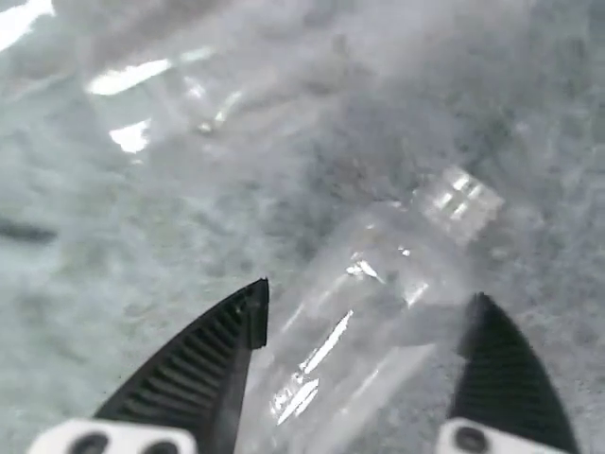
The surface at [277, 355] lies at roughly 0.148 meters from the camera.
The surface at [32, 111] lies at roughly 0.127 meters from the camera.
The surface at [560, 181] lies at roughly 0.129 meters from the camera.
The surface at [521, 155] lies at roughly 0.126 meters from the camera.
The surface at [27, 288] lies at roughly 0.148 meters from the camera.
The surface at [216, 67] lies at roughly 0.121 meters from the camera.
